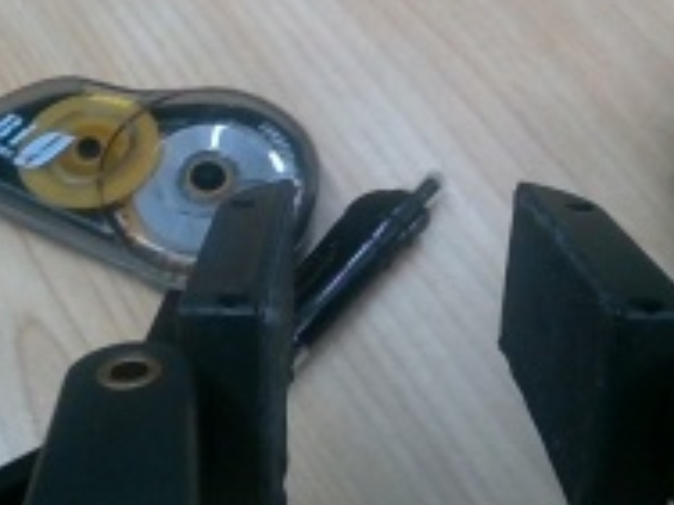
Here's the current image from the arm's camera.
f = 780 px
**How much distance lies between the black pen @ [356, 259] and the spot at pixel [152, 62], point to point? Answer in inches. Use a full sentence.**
The estimated distance from the spot at pixel [152, 62] to the black pen @ [356, 259] is 3.1 in.

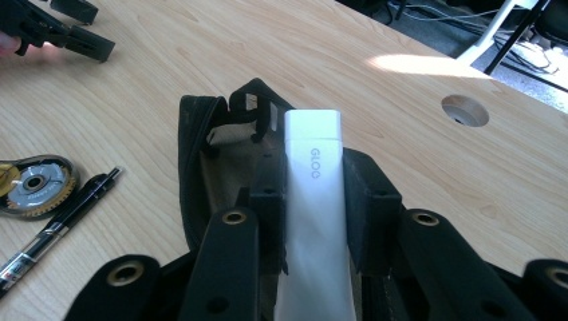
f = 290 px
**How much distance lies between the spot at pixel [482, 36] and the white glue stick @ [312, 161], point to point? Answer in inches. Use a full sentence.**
The estimated distance from the white glue stick @ [312, 161] to the spot at pixel [482, 36] is 69.6 in.

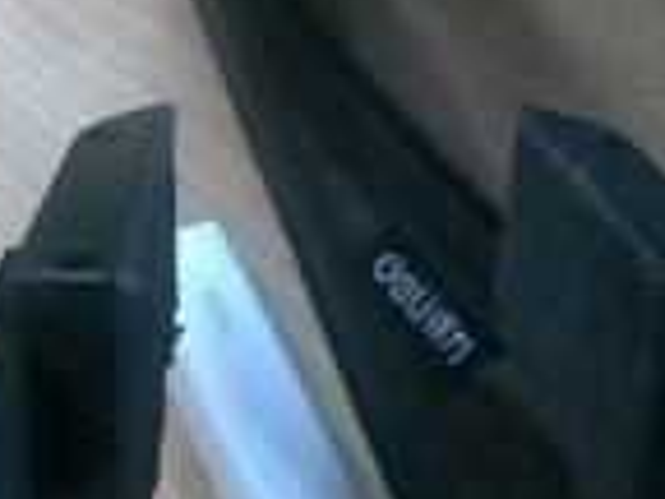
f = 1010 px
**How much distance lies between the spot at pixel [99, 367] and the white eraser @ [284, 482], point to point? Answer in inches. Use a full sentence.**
The estimated distance from the white eraser @ [284, 482] to the spot at pixel [99, 367] is 4.0 in.

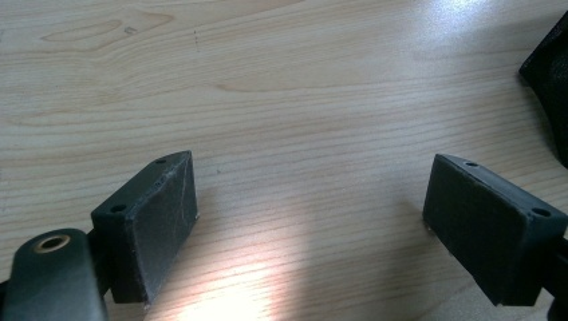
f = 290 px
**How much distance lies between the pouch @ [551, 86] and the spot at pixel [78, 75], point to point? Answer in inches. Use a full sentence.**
The estimated distance from the spot at pixel [78, 75] to the pouch @ [551, 86] is 8.2 in.

